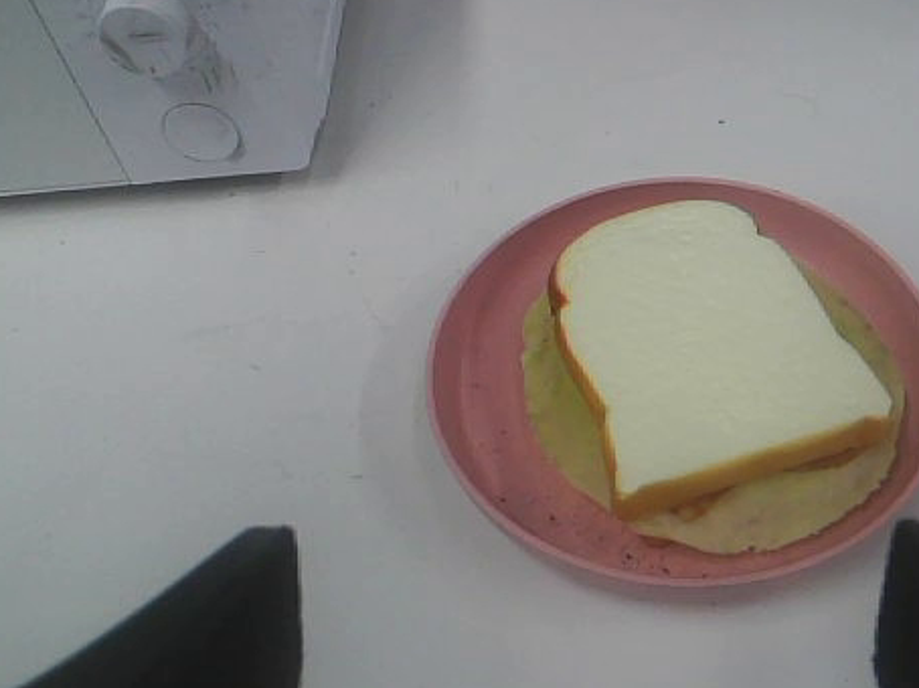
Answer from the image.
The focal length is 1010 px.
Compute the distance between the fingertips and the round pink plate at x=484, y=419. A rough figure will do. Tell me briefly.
About 305 millimetres.
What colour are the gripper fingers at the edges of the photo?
The gripper fingers are black.
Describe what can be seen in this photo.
A slice of bread lies on top of a thin, flat yellowish piece on a plate, which rests on a white surface. Part of a pale box-like object with a knob shows at the top left. The tips of a gripper poke in at the lower left and right edges.
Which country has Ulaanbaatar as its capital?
Mongolia
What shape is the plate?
Round
